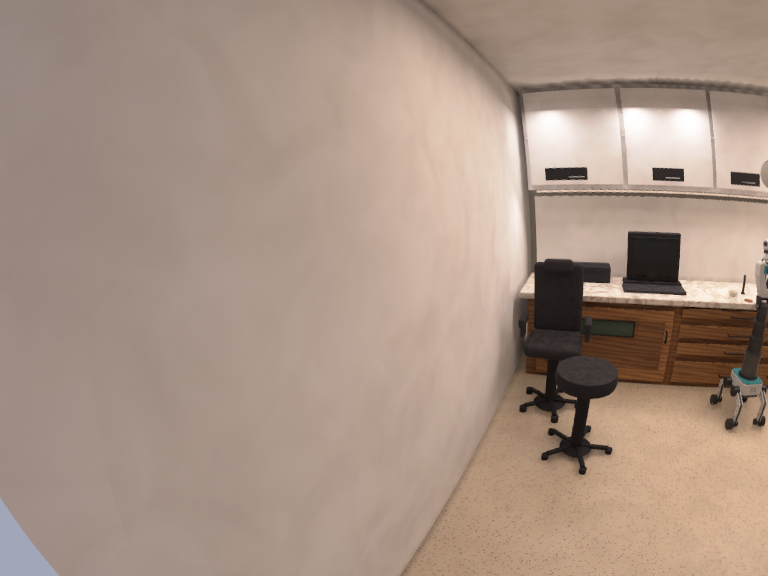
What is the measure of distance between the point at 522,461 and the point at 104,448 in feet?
8.714

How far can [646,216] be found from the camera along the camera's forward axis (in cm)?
323.0

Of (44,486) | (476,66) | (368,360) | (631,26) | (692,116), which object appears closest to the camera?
(44,486)

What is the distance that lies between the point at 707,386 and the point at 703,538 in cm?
196.4

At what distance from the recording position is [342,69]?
1.095m

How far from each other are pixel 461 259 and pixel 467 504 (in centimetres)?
157.4

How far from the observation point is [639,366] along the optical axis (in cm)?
302.7

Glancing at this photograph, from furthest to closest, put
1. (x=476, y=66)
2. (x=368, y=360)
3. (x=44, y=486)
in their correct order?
(x=476, y=66) > (x=368, y=360) > (x=44, y=486)

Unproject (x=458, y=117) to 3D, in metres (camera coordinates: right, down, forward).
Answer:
(0.437, -1.000, 2.040)

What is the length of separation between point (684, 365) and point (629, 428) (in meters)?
0.982

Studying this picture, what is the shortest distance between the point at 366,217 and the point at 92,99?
92.0 cm

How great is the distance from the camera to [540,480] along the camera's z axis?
2230 mm

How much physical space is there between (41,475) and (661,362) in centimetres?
411.9

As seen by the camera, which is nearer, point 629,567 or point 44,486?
point 44,486

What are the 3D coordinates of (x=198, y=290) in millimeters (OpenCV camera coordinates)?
(-388, 5, 728)

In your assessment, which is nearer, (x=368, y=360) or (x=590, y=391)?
(x=368, y=360)

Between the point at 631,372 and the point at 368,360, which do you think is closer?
the point at 368,360

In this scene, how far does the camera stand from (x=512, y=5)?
1.606 m

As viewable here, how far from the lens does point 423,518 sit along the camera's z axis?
187.6 centimetres

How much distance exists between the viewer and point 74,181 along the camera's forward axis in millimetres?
477

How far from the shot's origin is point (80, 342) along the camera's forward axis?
50.4 centimetres

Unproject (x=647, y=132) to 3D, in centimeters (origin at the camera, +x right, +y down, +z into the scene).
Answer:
(259.8, -153.3, 288.4)

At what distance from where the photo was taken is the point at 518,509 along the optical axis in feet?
6.627
